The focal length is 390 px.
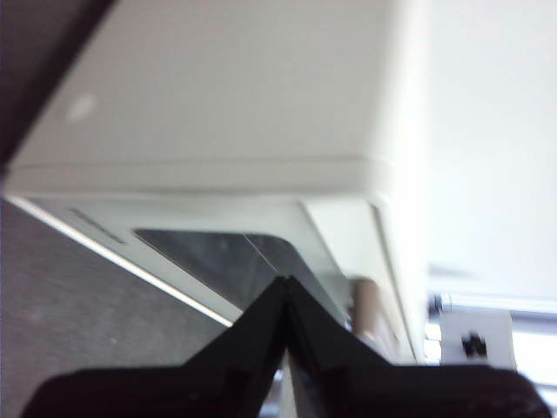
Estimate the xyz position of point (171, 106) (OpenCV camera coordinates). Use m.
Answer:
(-0.045, -0.041, 0.157)

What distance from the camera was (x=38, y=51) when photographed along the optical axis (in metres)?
0.238

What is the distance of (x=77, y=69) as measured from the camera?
0.643 feet

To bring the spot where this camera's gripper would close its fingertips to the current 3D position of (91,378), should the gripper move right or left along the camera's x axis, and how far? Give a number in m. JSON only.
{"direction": "left", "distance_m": 0.028}

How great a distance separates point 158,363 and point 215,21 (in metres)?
0.282

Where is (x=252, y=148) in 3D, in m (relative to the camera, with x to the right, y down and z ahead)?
(-0.011, -0.020, 0.132)

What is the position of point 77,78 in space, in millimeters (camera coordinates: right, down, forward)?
(-100, -63, 191)

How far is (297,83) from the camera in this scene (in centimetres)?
14.0

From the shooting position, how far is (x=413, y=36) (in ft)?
0.528

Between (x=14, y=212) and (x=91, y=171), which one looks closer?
(x=91, y=171)

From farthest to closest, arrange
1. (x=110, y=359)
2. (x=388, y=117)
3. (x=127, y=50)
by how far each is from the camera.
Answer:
(x=110, y=359), (x=127, y=50), (x=388, y=117)

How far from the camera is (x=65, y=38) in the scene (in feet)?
0.833

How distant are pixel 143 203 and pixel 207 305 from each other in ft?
0.691

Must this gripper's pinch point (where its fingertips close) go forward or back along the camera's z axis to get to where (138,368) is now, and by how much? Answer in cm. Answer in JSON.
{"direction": "back", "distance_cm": 6.5}

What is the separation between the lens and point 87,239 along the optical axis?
234 millimetres

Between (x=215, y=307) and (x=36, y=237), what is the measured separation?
0.535 ft

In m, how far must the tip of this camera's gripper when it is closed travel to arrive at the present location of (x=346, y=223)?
0.038

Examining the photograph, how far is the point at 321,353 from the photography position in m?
0.082

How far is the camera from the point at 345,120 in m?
0.125

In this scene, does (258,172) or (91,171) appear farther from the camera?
(91,171)

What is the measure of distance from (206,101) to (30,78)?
5.84 inches

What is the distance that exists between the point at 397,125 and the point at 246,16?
0.288 feet

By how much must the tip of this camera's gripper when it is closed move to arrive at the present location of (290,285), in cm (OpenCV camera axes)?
(0.1, -0.6, -0.2)

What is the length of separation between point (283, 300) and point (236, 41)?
111mm

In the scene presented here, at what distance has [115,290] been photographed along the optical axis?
0.295 m

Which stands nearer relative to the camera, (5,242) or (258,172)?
(258,172)

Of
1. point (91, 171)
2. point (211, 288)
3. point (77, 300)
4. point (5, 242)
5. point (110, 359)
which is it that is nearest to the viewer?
point (91, 171)
